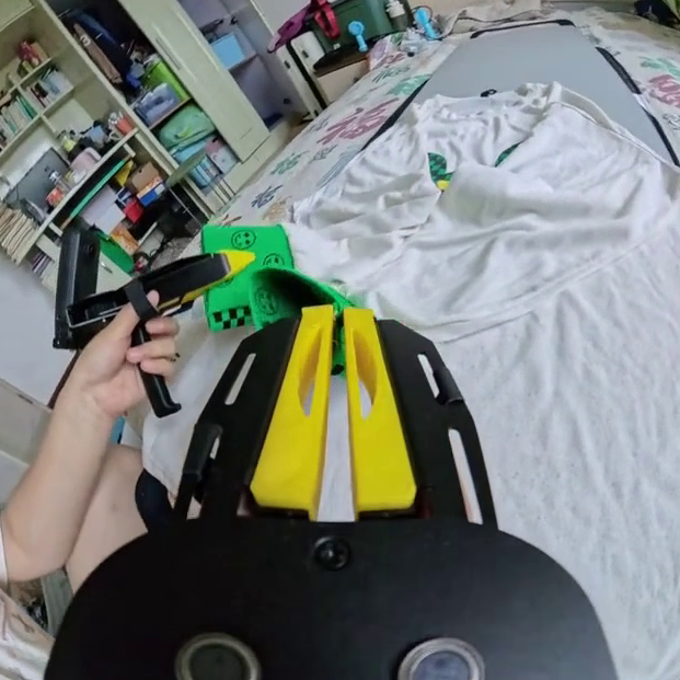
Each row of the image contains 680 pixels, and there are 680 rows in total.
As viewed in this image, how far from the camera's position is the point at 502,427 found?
26.0 cm

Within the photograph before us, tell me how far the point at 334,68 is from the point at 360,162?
2.171 meters

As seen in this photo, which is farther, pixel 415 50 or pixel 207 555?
pixel 415 50

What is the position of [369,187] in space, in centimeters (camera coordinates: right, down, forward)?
(6.1, -30.3, 57.5)

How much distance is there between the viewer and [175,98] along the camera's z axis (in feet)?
7.513

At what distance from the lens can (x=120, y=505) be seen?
394mm

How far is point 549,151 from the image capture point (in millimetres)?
394

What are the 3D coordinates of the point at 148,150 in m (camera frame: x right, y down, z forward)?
(-1.869, -1.814, 2.327)

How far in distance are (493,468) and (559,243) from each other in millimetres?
272

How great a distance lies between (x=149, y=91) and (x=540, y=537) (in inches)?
153.20

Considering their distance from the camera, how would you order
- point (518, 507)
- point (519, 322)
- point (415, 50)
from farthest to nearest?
point (415, 50) > point (519, 322) > point (518, 507)

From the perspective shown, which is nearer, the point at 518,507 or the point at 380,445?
the point at 380,445

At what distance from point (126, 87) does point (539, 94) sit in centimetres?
351.4

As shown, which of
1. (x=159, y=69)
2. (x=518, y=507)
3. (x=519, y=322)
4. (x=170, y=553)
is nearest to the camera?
(x=170, y=553)

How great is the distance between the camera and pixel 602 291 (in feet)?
0.862

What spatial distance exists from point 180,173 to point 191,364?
236.1cm

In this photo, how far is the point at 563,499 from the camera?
0.202 metres

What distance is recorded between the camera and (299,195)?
0.737 metres

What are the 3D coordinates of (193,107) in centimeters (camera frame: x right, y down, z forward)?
(-153.1, -239.2, 246.0)

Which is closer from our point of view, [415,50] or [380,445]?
[380,445]

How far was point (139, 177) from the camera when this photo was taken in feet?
7.984

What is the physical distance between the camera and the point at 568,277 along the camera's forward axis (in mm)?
290

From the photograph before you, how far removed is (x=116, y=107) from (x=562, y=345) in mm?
3631
